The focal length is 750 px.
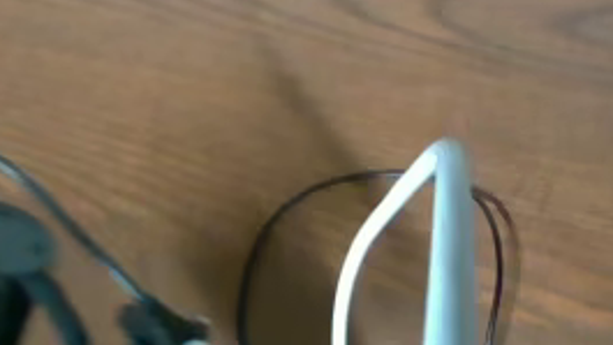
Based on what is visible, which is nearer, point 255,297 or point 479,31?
point 255,297

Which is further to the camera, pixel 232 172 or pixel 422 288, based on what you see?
pixel 232 172

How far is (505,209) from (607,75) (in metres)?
0.136

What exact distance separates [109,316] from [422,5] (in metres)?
0.367

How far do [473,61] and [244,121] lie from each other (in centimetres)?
19.8

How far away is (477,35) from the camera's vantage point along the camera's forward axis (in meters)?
0.624

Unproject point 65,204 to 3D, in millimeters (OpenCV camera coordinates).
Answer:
(-206, 29, 666)

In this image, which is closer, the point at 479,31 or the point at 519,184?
the point at 519,184

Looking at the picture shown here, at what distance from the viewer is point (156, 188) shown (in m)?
0.648

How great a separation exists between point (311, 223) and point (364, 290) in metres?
0.071

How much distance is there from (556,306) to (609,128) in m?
0.146

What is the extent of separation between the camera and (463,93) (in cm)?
60.7

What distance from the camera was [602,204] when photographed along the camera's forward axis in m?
0.542

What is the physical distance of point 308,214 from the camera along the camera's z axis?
602 millimetres

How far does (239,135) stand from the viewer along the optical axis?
0.647 m

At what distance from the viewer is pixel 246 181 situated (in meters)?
0.628

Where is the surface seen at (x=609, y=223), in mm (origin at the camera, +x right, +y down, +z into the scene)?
(223, 37, 535)

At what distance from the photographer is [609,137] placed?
0.560 m

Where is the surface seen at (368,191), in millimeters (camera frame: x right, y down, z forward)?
(51, 15, 596)

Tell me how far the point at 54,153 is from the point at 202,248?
17.7 cm

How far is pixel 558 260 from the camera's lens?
1.754ft
